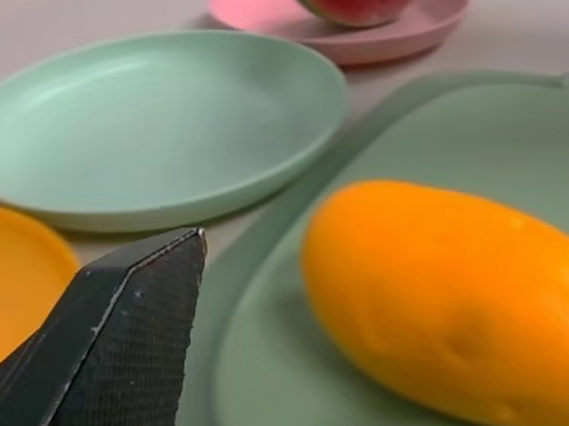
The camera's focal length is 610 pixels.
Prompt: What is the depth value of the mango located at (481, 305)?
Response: 0.144 meters

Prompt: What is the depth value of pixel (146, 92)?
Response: 0.373 meters

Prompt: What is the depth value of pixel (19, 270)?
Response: 0.241 meters

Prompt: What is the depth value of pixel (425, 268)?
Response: 0.152 meters

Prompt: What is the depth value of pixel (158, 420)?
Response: 0.082 meters

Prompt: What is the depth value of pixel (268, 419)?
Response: 0.181 meters

